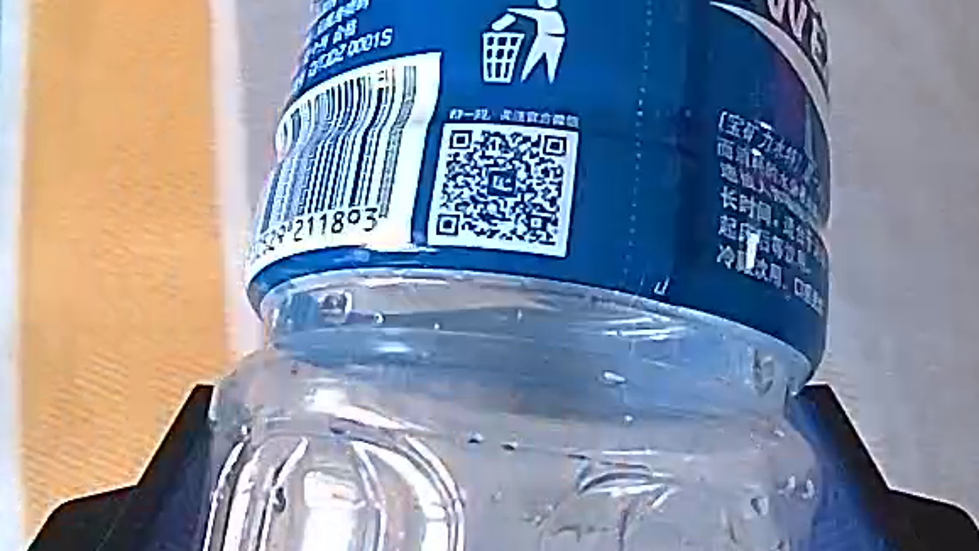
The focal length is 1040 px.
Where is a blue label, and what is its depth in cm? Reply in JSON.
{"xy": [557, 70], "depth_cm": 8.8}
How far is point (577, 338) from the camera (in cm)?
8.5
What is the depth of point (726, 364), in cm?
8.6
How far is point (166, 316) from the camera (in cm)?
19.0
